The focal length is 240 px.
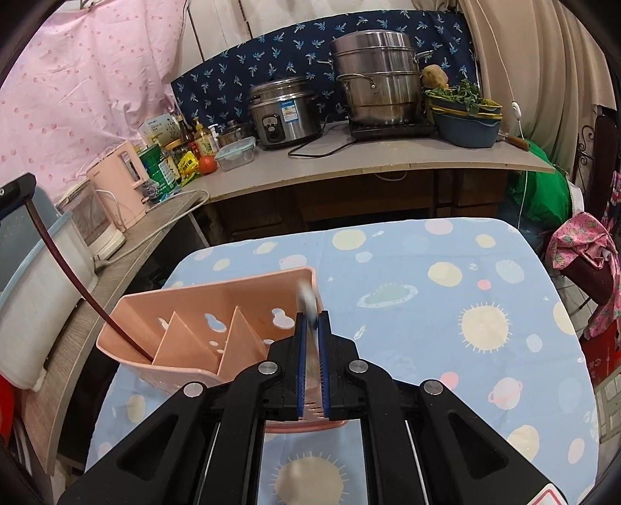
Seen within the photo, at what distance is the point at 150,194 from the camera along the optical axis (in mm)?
668

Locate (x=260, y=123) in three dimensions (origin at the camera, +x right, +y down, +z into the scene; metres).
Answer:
(-0.185, -0.489, 0.745)

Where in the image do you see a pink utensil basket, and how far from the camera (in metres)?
(202, 295), 0.157 metres

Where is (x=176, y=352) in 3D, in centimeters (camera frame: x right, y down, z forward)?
(-10.7, 7.2, 15.9)

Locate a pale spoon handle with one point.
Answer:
(307,299)

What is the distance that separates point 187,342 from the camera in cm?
17.5

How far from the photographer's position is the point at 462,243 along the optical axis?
311 mm

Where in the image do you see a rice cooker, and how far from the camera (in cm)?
[283,113], 70.3 cm

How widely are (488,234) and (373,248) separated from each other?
7.85 inches

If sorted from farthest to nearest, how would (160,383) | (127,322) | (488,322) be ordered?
(488,322) > (127,322) > (160,383)

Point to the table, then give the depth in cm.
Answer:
[446,272], 28.1 cm

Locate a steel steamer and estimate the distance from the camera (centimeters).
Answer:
[377, 78], 52.3 centimeters

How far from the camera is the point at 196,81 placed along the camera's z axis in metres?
0.83

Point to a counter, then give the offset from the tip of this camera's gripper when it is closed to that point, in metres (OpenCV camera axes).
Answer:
[349,155], offset (0.101, -0.319, 0.471)

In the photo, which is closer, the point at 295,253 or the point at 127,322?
the point at 127,322

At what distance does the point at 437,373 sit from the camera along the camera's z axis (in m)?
0.19

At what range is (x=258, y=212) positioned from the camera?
77.4 cm

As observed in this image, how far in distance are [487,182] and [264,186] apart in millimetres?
671

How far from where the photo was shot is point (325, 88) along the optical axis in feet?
2.83

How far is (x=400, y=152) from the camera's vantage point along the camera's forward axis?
562 millimetres

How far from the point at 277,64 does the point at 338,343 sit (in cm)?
113.4

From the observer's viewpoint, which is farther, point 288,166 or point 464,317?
point 288,166
